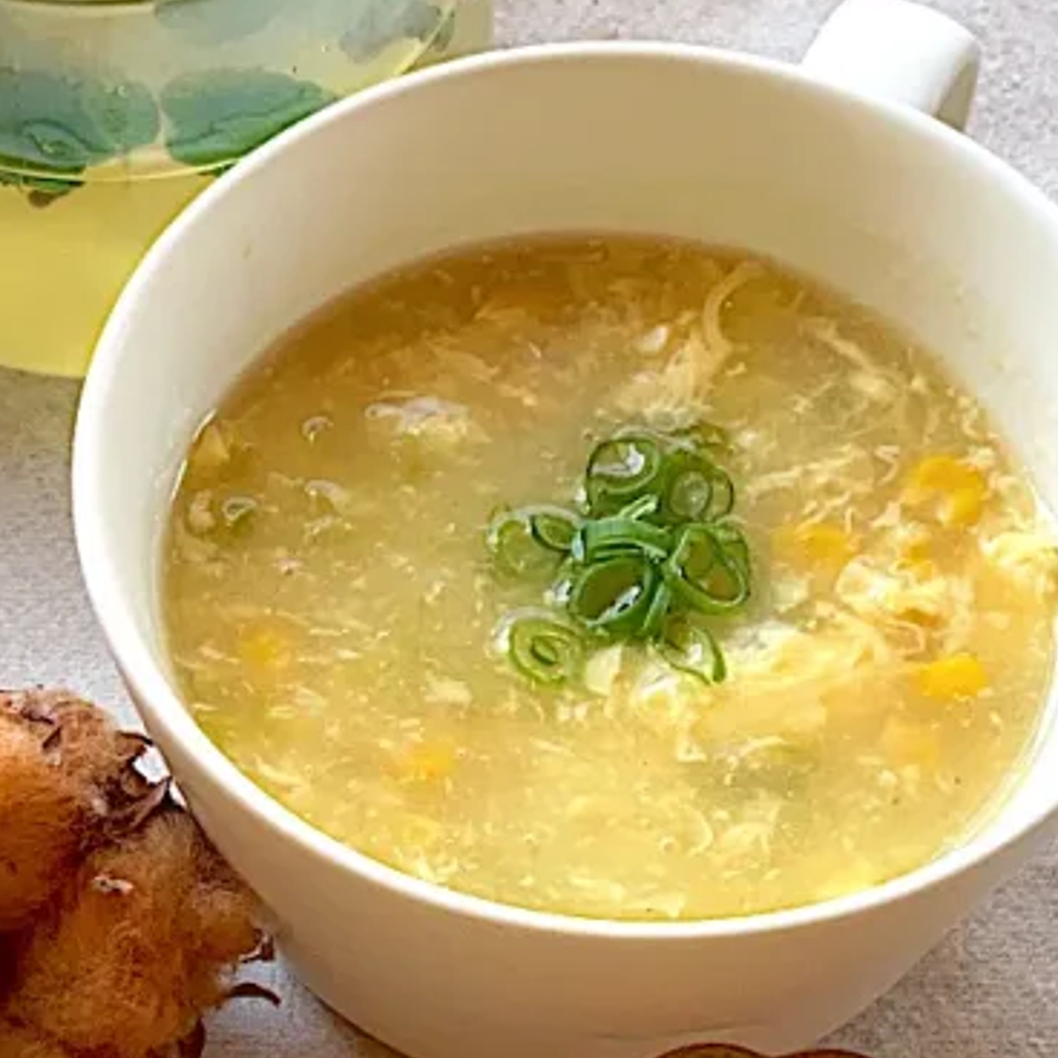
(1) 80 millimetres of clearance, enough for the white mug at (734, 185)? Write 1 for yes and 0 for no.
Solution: 0
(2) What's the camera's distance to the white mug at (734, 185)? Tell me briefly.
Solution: 574 millimetres.
